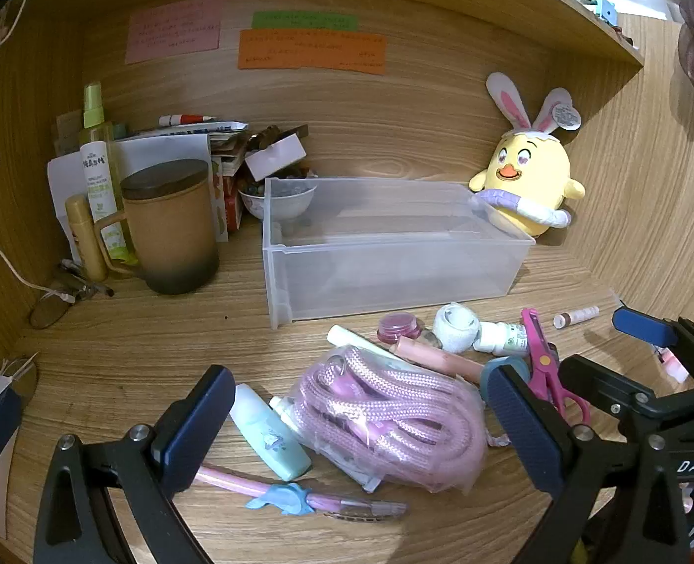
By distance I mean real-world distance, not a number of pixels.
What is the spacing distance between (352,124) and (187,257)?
306 mm

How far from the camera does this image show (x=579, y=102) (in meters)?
0.327

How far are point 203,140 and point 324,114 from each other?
0.206 m

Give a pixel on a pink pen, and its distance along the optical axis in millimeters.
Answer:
(287,498), 131 millimeters

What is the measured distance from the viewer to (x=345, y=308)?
262 mm

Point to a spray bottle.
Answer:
(97,159)

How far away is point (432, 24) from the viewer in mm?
325

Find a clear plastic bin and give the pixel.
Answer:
[396, 278]

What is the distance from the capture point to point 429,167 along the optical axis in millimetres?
476

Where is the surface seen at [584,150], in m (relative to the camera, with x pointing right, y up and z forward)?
(0.386, 0.217, 0.348)

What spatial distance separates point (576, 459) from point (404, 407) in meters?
0.120

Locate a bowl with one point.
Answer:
(276,199)

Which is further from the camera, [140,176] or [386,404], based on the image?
[140,176]

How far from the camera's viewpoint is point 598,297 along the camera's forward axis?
12.59 inches

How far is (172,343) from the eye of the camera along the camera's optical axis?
0.734 ft

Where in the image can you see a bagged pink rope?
(386, 416)

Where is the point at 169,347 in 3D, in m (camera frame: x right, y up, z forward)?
(-0.150, -0.054, 0.220)

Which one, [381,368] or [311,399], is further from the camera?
[381,368]

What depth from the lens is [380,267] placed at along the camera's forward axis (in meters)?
0.241

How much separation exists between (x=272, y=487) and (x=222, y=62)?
1.538 ft

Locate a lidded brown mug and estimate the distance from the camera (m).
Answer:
[168, 223], 0.226 m

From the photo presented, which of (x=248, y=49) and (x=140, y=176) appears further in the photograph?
(x=248, y=49)

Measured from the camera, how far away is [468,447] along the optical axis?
14.0cm
